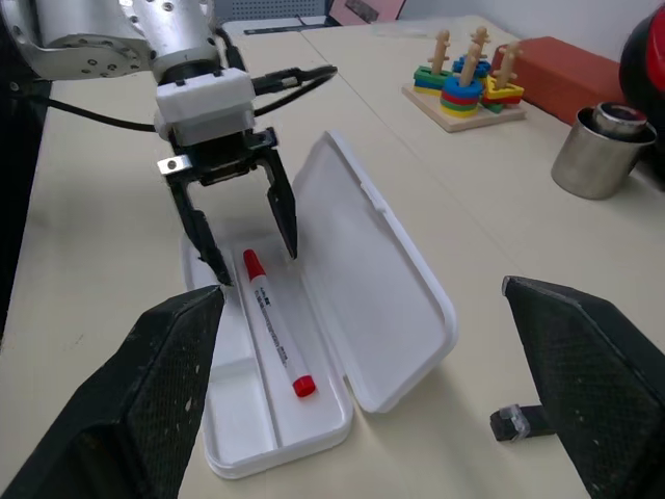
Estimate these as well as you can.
**depth from camera for pixel 543,382
A) 149 millimetres
B) 260 millimetres
C) 85 millimetres
D) 49 millimetres**
C) 85 millimetres

**Could you estimate how far pixel 37,422 is from the camera?
A) 1018 millimetres
B) 243 millimetres
C) 498 millimetres**
B) 243 millimetres

**Of pixel 563,376 and pixel 415,103, is the latter farther from the camera?
A) No
B) Yes**
B) Yes

**How far is pixel 543,382 from pixel 37,422?
A) 282 millimetres
B) 501 millimetres
C) 893 millimetres**
A) 282 millimetres

**Could you tell me how far apart pixel 563,376 and pixel 417,346 really are?
A) 77 millimetres
B) 144 millimetres**
B) 144 millimetres

**what's the real distance pixel 415,103 to pixel 239,105
A) 89 millimetres
B) 400 millimetres
C) 147 millimetres
D) 243 millimetres**
B) 400 millimetres

**Report the depth value at pixel 419,268.
A) 48 millimetres
B) 131 millimetres
C) 217 millimetres
D) 79 millimetres**
C) 217 millimetres

**Pixel 239,105 is how far from the camera?
A) 40 millimetres
B) 71 millimetres
C) 222 millimetres
D) 126 millimetres**
C) 222 millimetres

